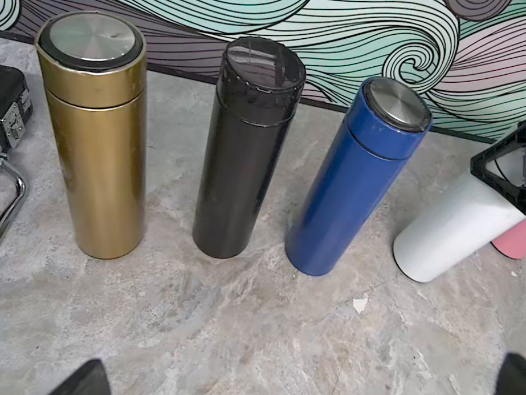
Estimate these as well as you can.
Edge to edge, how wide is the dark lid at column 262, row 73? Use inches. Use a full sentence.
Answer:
For the dark lid at column 262, row 73, the width is 2.3 inches.
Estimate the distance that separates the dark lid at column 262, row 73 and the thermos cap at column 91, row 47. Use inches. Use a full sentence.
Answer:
The distance from the dark lid at column 262, row 73 to the thermos cap at column 91, row 47 is 4.3 inches.
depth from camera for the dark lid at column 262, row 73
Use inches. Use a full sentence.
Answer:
The camera is separated from the dark lid at column 262, row 73 by 10.7 inches.
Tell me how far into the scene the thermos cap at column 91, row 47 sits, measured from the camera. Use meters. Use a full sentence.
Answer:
The estimated depth of the thermos cap at column 91, row 47 from the camera is 0.241 meters.
